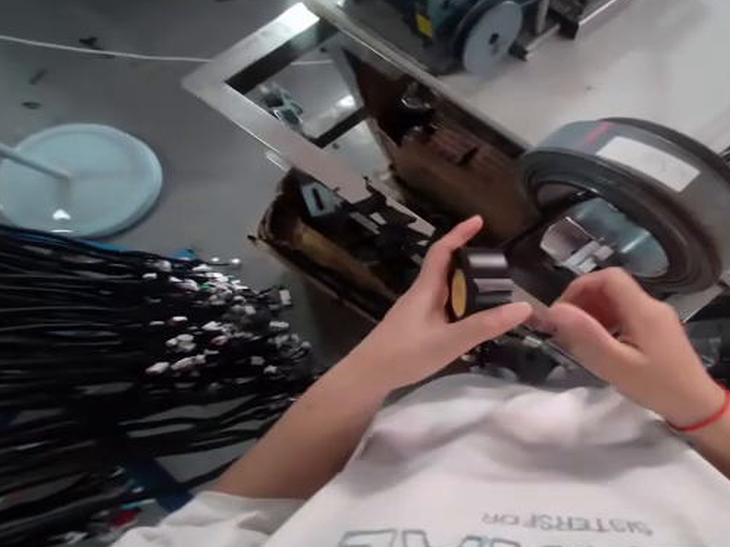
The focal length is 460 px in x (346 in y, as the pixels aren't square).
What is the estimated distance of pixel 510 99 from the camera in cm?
53.0

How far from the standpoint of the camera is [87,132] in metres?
1.65

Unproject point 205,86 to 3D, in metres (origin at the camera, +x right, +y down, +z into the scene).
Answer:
(-0.179, -0.291, 0.649)

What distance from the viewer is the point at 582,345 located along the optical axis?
0.766 feet

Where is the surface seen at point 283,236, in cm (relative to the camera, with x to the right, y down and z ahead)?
(-15.6, -9.4, 104.2)

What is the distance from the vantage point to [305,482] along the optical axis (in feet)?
0.95

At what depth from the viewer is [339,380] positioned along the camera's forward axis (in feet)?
0.93

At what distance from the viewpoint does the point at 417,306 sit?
0.28 meters

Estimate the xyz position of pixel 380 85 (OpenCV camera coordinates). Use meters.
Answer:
(0.030, -0.361, 0.729)

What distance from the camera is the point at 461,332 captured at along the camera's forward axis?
25.3 cm

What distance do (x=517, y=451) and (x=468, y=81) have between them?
51.7 cm

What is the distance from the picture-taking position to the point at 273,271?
58.70 inches

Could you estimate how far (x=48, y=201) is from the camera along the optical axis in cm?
186.5

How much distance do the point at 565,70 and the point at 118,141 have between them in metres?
1.52
